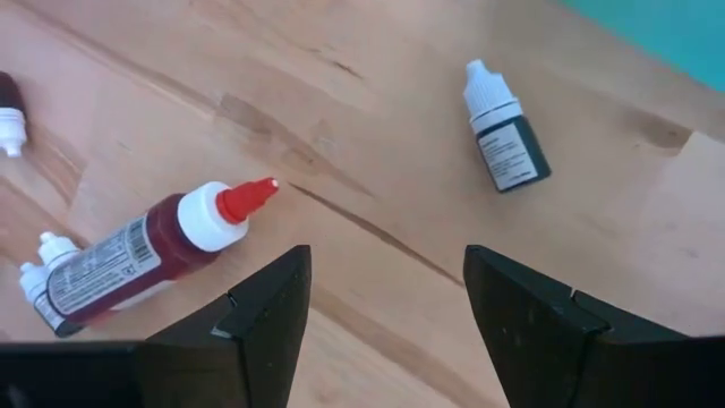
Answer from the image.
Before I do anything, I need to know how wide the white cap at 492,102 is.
Roughly 14 millimetres.

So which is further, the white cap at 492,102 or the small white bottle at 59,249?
The small white bottle, I'd say.

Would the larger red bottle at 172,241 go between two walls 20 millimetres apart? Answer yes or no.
No.

